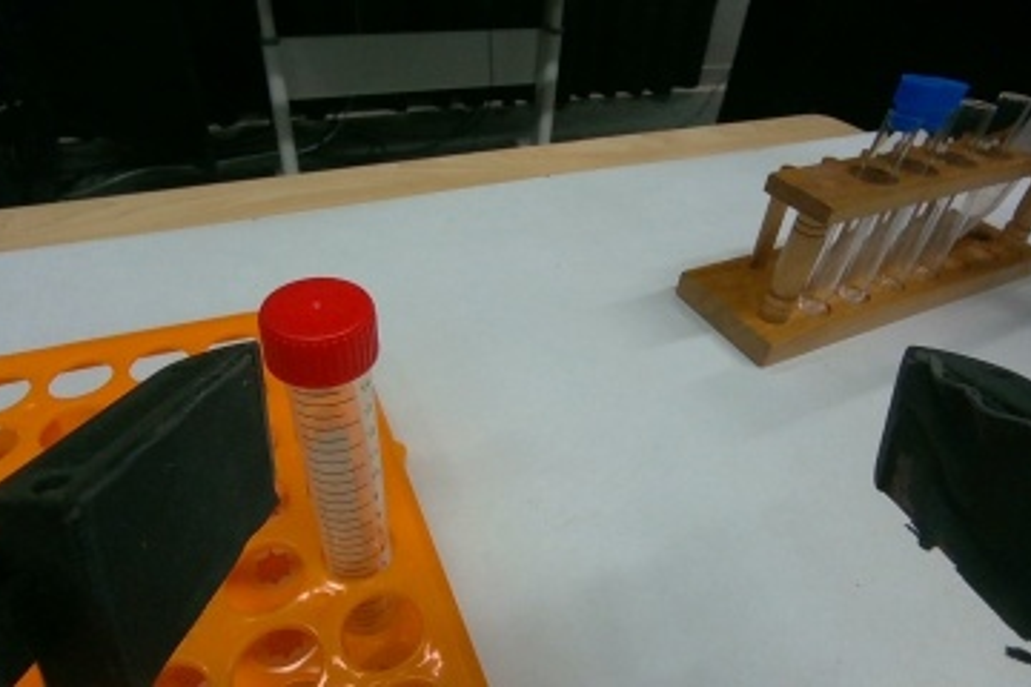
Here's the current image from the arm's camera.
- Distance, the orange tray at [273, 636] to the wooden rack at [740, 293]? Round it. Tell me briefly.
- About 10 inches apart.
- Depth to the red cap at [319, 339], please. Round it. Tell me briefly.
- Roughly 4 inches.
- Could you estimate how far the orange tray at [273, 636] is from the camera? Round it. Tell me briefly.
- Somewhere near 5 inches.
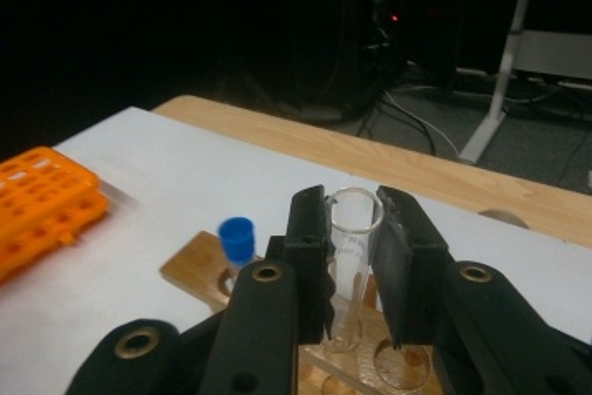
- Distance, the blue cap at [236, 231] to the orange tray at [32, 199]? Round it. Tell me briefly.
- About 11 inches apart.
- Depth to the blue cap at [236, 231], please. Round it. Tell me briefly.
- Roughly 6 inches.
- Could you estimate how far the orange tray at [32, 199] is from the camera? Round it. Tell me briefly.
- Somewhere near 13 inches.
